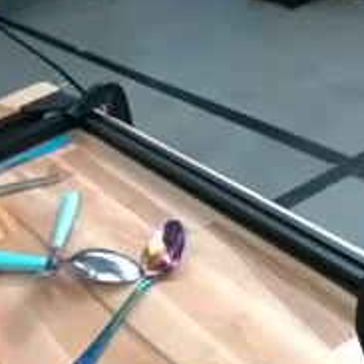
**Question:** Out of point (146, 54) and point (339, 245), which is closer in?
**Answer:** point (339, 245)

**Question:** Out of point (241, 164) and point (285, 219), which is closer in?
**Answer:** point (285, 219)

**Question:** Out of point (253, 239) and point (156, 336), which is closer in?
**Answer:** point (156, 336)

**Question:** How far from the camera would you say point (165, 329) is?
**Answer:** ~46.5 cm

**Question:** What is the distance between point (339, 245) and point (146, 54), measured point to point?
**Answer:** ~306.4 cm

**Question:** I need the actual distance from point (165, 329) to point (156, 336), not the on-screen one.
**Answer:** ~1.0 cm

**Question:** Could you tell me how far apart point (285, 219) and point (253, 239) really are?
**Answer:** ~3.0 cm

